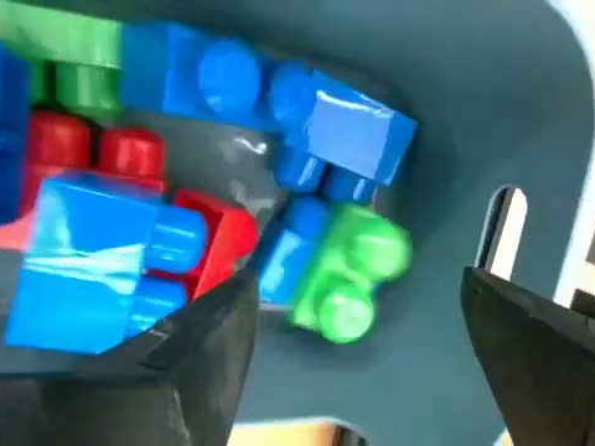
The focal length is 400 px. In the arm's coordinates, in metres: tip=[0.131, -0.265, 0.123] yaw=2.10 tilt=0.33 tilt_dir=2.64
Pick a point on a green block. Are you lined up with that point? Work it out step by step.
Green block: pixel (362, 259)
Spot straight below the gripper: (298, 220)
Gap right in the image ≈ 0.024 m
Gap up in the image ≈ -0.014 m
Image right, in the arm's axes = (cos(yaw), sin(yaw)) = (cos(2.10), sin(2.10)) = (-0.505, 0.863)
Image up, in the arm's axes = (-sin(yaw), cos(yaw)) = (-0.863, -0.505)
Move = gap right × image right + gap up × image up = 0.024 × (-0.505, 0.863) + (-0.014) × (-0.863, -0.505) = (0.000, 0.028) m
New position = tip + move = (0.131, -0.265) + (0.000, 0.028) = (0.131, -0.237) m
Length of the move = √(0.000² + 0.028²) = 0.028 m
Lined up (within 0.02 m)? 0.028 ≥ 0.02, so no
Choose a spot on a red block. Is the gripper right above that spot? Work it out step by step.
Red block: pixel (232, 227)
Spot straight below the gripper: (298, 220)
Gap right in the image ≈ -0.033 m
Gap up in the image ≈ 0.001 m
Image right, in the arm's axes = (cos(yaw), sin(yaw)) = (cos(2.10), sin(2.10)) = (-0.505, 0.863)
Image up, in the arm's axes = (-sin(yaw), cos(yaw)) = (-0.863, -0.505)
Move = gap right × image right + gap up × image up = -0.033 × (-0.505, 0.863) + 0.001 × (-0.863, -0.505) = (0.016, -0.029) m
New position = tip + move = (0.131, -0.265) + (0.016, -0.029) = (0.147, -0.294) m
Length of the move = √(0.016² + (-0.029)²) = 0.033 m
Lined up (within 0.02 m)? 0.033 ≥ 0.02, so no
